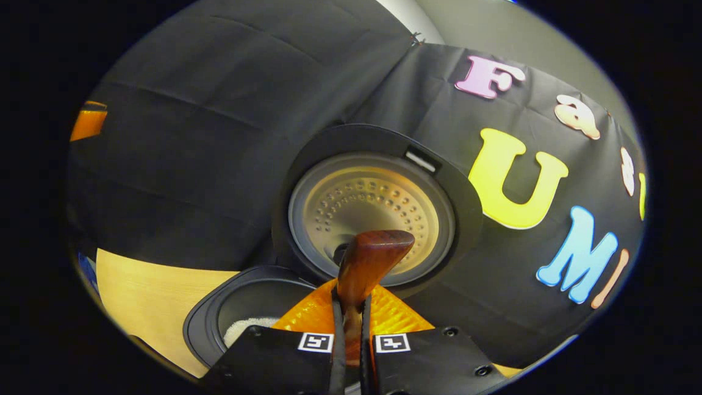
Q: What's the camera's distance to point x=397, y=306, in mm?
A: 93
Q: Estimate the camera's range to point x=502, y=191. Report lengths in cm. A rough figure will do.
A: 50
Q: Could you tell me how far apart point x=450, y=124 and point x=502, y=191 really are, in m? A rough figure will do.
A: 0.35
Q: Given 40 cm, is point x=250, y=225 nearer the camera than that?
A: Nope.
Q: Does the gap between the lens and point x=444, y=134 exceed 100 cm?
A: Nope.
